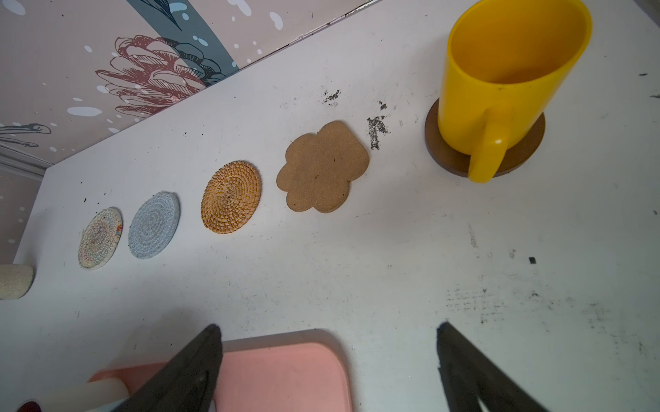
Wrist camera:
If this photo were flipped vertically, which side would the cup be on, right or left?
Answer:
right
Scanning the camera image from right to left, does the cup show up later than the gripper?
Answer:
no
Mirror this picture across its horizontal midline: is the dark brown coaster at column 454, row 162 now right or left of centre?
Answer:
right
